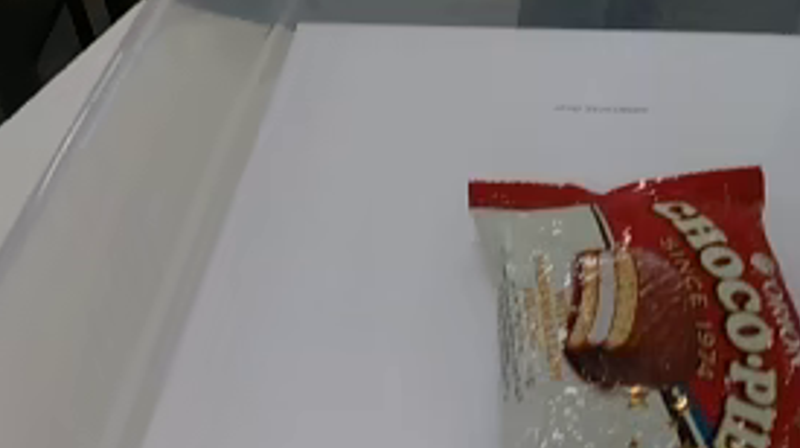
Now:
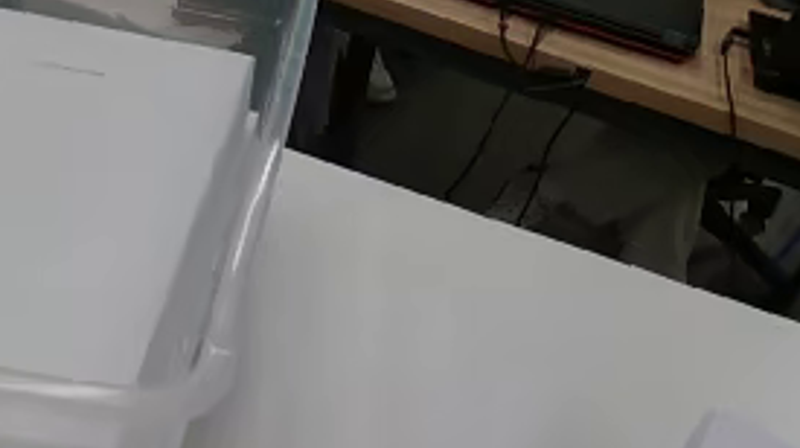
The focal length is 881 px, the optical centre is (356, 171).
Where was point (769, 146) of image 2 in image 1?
out of view
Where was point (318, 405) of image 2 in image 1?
out of view
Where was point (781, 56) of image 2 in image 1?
out of view
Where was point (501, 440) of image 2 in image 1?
out of view
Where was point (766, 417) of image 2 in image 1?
out of view
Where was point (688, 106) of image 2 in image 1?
out of view
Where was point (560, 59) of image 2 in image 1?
out of view
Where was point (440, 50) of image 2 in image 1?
out of view
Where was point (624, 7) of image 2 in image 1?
out of view
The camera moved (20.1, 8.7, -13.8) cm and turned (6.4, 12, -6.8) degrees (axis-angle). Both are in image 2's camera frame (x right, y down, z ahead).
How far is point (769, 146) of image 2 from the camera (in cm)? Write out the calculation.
Same point in image 1: out of view, so can't triangulate
Estimated depth ≈ 106.2 cm
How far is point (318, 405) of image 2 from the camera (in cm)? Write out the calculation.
Same point in image 1: out of view, so can't triangulate
Estimated depth ≈ 50.8 cm
